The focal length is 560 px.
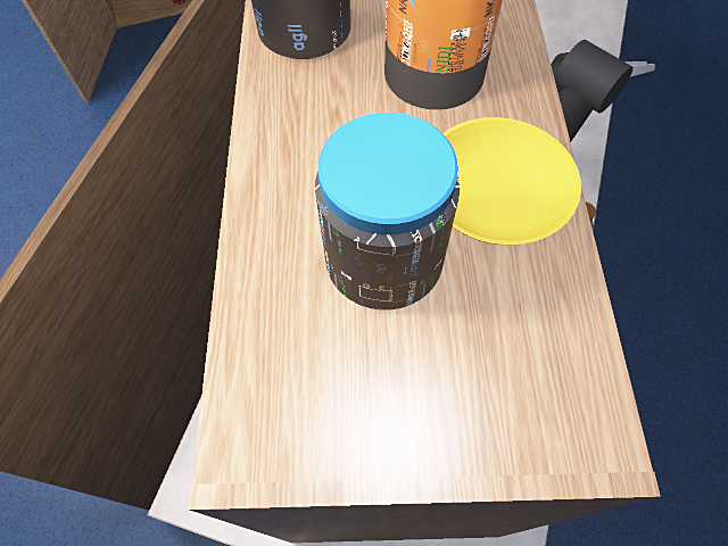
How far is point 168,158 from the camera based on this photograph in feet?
3.240

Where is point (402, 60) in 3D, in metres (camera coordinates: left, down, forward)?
(-0.030, -0.168, 0.447)

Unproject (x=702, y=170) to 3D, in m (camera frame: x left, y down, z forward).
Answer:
(-1.105, -0.336, 1.841)

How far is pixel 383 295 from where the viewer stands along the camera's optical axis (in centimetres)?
36.4

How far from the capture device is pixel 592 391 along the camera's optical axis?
36.3 centimetres

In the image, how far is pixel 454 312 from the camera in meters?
0.390

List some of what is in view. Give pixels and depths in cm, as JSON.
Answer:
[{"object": "bowl", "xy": [512, 181], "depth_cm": 43.6}, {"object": "jar", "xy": [386, 207], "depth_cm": 29.8}]

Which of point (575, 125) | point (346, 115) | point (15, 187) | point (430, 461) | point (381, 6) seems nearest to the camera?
point (430, 461)

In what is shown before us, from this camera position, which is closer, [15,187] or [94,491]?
[94,491]

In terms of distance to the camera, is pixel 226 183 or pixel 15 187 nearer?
pixel 226 183

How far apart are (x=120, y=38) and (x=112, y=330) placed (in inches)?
65.00

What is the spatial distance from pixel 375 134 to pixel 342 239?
63 mm

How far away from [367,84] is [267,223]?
0.162 meters

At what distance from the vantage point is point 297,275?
405 mm

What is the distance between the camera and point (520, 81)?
1.611ft

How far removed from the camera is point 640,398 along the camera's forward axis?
149.5 centimetres

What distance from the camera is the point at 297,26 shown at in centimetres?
47.0

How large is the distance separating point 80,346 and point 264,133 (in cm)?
59.8
